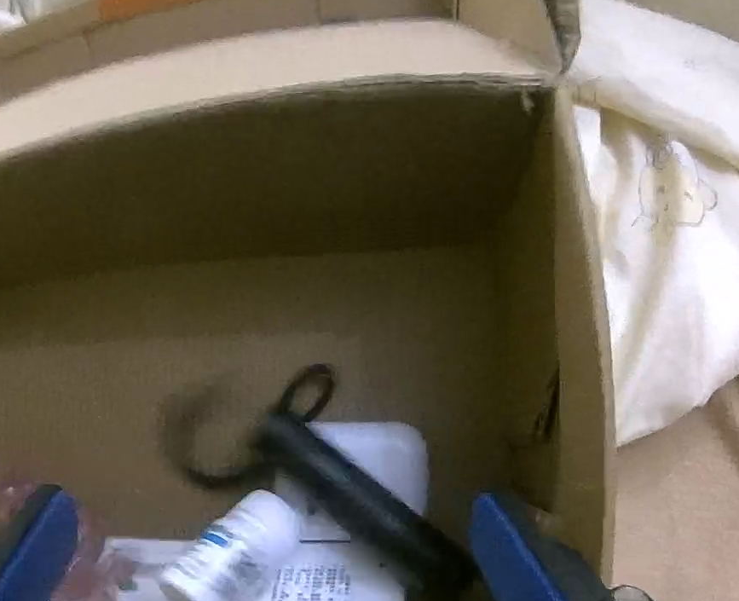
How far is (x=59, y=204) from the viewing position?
0.494ft

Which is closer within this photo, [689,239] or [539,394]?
[539,394]

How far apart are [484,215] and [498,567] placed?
0.387 ft

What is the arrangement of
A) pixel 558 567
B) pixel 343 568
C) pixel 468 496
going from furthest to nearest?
pixel 468 496, pixel 343 568, pixel 558 567

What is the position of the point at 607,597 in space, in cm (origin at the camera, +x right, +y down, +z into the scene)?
(4.3, 4.8, 7.3)

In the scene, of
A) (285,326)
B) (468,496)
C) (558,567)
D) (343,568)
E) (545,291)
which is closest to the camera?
(558,567)

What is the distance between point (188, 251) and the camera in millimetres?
205

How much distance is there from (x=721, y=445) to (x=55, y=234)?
290 millimetres

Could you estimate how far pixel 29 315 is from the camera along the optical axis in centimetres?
21.8

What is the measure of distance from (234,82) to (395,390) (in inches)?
4.88

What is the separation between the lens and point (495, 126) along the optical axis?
127 mm

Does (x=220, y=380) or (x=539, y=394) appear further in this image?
(x=220, y=380)

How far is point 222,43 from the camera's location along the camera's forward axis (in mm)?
236

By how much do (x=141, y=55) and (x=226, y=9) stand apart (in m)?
0.06

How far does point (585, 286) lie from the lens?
104mm

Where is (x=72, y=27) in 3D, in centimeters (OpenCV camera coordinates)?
(-17.0, -17.3, 25.0)

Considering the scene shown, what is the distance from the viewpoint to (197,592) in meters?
0.14

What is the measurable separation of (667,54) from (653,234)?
0.11 metres

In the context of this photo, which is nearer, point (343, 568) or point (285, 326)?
point (343, 568)

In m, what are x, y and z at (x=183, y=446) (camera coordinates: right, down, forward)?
(-0.075, 0.059, 0.198)

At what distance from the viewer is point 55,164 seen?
12.8 cm

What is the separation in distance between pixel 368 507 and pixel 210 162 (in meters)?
0.12

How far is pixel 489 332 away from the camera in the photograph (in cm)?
19.9
